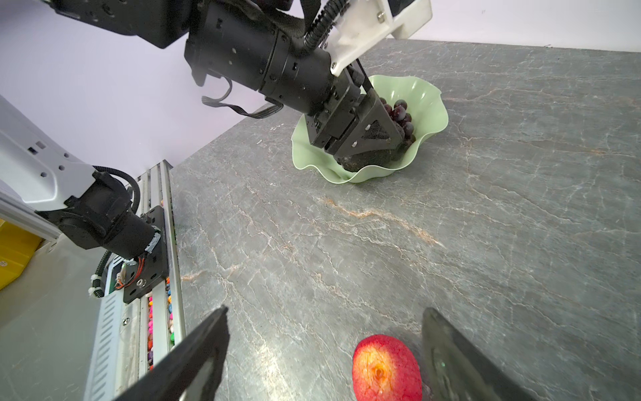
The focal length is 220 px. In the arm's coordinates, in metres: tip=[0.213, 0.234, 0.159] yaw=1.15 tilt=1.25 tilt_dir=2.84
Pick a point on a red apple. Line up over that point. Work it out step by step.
Red apple: at (386, 373)
Going straight down, the gripper lands at: (367, 363)
Offset right in the picture ≈ 0.012 m
Offset up in the picture ≈ -0.007 m
Picture right, in the arm's axes = (cos(yaw), sin(yaw)) = (cos(1.15), sin(1.15)) = (0.408, 0.913)
Picture up, in the arm's axes = (-sin(yaw), cos(yaw)) = (-0.913, 0.408)
Move = offset right × picture right + offset up × picture up = 0.012 × (0.408, 0.913) + (-0.007) × (-0.913, 0.408) = (0.011, 0.008) m
Target = tip + move = (0.213, 0.234) + (0.011, 0.008) = (0.224, 0.242) m
Distance to move = √(0.011² + 0.008²) = 0.014 m
Lined up to begin with (within 0.02 m)? 0.014 < 0.02, so yes
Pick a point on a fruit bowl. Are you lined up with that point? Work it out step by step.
Fruit bowl: at (395, 88)
Going straight down, the gripper lands at: (367, 363)
Offset right in the picture ≈ 0.098 m
Offset up in the picture ≈ 0.347 m
Picture right, in the arm's axes = (cos(yaw), sin(yaw)) = (cos(1.15), sin(1.15)) = (0.408, 0.913)
Picture up, in the arm's axes = (-sin(yaw), cos(yaw)) = (-0.913, 0.408)
Move = offset right × picture right + offset up × picture up = 0.098 × (0.408, 0.913) + 0.347 × (-0.913, 0.408) = (-0.277, 0.231) m
Target = tip + move = (0.213, 0.234) + (-0.277, 0.231) = (-0.064, 0.465) m
Distance to move = √((-0.277)² + 0.231²) = 0.361 m
Lined up (within 0.02 m)? 0.361 ≥ 0.02, so no
